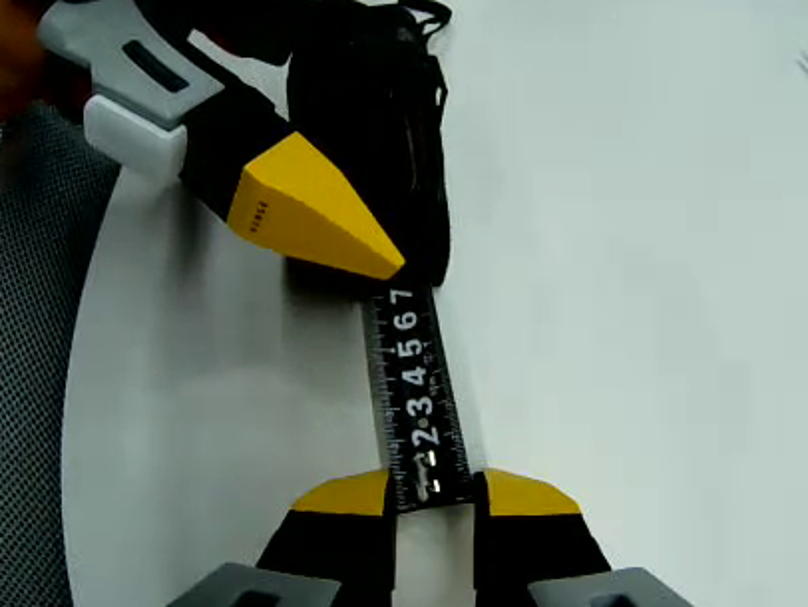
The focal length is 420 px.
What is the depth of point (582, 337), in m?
0.15
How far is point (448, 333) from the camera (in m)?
0.15
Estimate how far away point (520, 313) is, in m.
0.15
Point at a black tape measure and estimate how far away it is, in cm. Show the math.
Pixel: (412, 387)
Edge pixels: (377, 406), (451, 390)
Size in pixels = √((451 − 377)² + (406 − 390)²) = 76 px
Physical size ≈ 2.2 cm
Depth = focal length × physical size / size in pixels = 420 × 2.2 / 76 = 12.2 cm
